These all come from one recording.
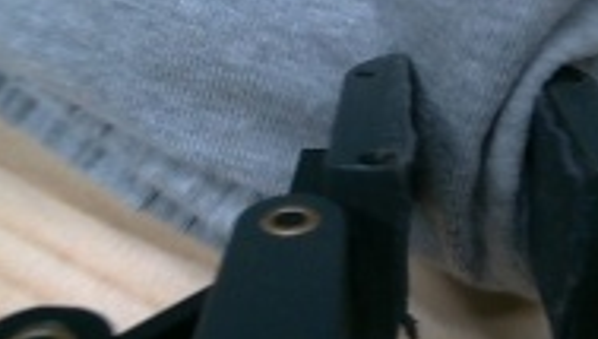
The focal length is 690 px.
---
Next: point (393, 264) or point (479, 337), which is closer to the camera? Point (393, 264) is closest.
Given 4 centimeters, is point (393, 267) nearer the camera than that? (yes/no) no
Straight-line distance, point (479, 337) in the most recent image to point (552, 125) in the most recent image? Looks like 4.5 centimeters.
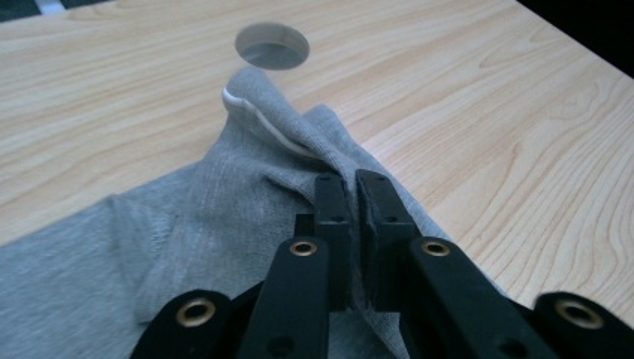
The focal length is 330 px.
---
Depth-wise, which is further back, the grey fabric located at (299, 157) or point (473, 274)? My answer is the grey fabric located at (299, 157).
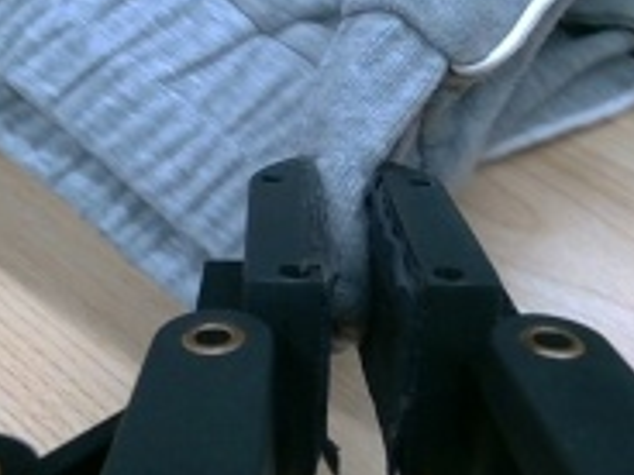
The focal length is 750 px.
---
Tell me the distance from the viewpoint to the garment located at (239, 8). 15.4 centimeters from the camera.
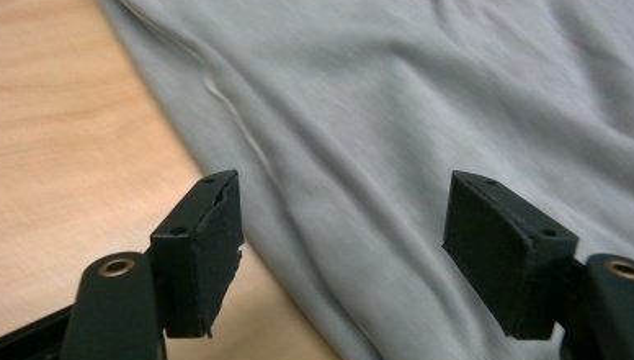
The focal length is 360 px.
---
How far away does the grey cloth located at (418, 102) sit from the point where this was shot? About 19.1 centimeters from the camera.
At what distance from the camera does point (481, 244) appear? Looks like 8.4 centimeters.
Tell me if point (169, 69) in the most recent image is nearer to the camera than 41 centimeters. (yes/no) yes
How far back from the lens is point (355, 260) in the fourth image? Estimated at 14.6 centimeters.
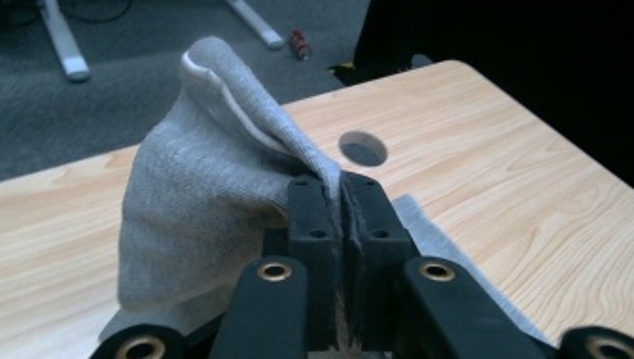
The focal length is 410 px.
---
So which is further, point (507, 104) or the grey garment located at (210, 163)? Farther: point (507, 104)
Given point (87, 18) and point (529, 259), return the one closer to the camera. It's point (529, 259).
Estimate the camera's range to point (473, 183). Roughly 41.1 centimeters.
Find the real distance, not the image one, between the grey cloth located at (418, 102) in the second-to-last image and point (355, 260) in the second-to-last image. Somewhere around 9.5 centimeters.
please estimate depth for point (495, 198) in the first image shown Depth: 8.6 centimeters.
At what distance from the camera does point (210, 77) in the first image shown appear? It's about 10.2 centimeters away.
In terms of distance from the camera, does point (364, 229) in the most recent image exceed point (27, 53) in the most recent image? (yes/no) no
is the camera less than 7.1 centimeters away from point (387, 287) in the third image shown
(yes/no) no
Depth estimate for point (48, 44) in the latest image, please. About 136.5 centimeters from the camera.
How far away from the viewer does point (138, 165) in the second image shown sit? I'd estimate 15.8 centimeters.
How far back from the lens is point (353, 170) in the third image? Roughly 11.0 centimeters.
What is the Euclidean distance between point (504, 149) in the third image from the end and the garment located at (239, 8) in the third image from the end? 6.3 centimeters
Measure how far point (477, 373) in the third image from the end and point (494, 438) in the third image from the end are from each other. ~0.7 centimeters
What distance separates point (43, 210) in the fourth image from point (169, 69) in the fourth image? approx 8.6 centimeters
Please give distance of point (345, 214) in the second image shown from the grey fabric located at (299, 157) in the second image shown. Somewhere around 6.1 centimeters.
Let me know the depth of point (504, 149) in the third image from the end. It's about 15.9 centimeters away.
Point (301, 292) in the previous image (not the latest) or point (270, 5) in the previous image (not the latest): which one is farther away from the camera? Looks like point (270, 5) in the previous image (not the latest).
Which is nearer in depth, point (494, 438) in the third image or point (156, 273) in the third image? Point (494, 438) in the third image is the nearer one.
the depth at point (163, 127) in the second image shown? Point (163, 127) in the second image shown sits about 17.1 centimeters away.
